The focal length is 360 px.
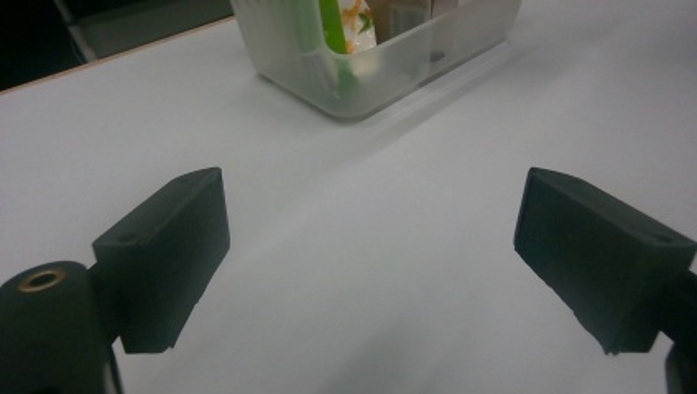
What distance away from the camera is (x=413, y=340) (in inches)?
5.54

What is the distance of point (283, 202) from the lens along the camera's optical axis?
19.8cm

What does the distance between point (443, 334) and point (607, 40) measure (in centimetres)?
34.4

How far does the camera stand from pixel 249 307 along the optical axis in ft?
0.506

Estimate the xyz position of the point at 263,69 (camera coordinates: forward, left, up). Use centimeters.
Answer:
(28.6, 6.8, 10.3)

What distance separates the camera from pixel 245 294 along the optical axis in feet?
0.522

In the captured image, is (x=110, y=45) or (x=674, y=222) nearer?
(x=674, y=222)

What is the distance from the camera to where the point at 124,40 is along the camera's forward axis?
1.442 m

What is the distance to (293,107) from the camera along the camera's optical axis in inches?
10.65

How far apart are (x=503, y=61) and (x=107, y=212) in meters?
0.316

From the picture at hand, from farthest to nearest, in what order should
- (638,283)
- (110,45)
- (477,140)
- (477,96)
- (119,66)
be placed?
(110,45)
(119,66)
(477,96)
(477,140)
(638,283)

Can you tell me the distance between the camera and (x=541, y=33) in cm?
34.7

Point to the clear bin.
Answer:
[387, 56]

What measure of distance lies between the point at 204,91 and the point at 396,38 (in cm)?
16.7

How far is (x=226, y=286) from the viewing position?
0.532 ft

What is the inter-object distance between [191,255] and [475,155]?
0.602 ft

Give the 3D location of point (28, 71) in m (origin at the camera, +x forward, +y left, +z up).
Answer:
(1.343, 1.211, 0.478)

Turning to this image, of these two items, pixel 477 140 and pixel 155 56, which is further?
pixel 155 56
